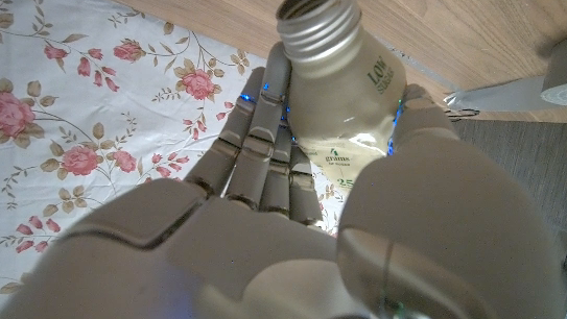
<question>Could you estimate how far pixel 391,47 is from the camera? Answer in m. Answer in JSON.</question>
<answer>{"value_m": 0.350}</answer>
<question>Give me the depth of the bottle near 352,102. Answer in m. Answer in JSON.</question>
<answer>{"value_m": 0.108}</answer>
<question>From the camera's point of view, how much farther is pixel 41,29 than pixel 309,33? Answer in m. Answer in JSON.</question>
<answer>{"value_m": 0.250}</answer>
